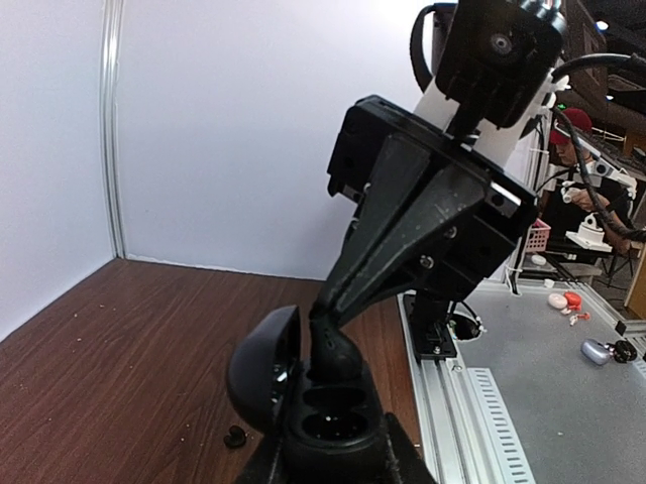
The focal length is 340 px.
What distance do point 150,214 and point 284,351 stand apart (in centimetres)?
82.5

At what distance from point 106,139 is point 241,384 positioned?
2.895ft

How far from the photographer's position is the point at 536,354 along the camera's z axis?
0.50 m

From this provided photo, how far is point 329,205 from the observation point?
0.73 meters

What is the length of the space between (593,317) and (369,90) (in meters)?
0.71

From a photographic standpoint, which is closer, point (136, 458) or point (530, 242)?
point (136, 458)

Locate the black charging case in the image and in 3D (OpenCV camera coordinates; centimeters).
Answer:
(338, 408), at (0.2, 4.0, 8.0)

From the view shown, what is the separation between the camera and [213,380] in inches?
16.72

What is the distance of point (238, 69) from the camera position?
2.106 ft

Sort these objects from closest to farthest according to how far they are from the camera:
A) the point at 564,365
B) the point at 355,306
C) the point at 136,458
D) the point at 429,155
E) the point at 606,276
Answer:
the point at 355,306 < the point at 429,155 < the point at 136,458 < the point at 564,365 < the point at 606,276

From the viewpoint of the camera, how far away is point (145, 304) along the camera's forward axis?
23.07 inches

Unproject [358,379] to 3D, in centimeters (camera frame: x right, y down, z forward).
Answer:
(0.8, 3.7, 9.4)

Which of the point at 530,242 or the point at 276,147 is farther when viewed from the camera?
the point at 530,242

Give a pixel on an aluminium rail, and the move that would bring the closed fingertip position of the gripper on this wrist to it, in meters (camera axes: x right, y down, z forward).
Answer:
(444,403), offset (0.151, 0.152, 0.319)

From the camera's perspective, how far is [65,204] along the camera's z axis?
1.954 ft

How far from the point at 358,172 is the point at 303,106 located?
56.6 cm

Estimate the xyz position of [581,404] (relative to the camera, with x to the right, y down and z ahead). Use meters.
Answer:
(0.374, 0.228, 0.378)

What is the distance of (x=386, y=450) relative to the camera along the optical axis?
0.07 metres

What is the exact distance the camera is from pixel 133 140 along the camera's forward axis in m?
0.71
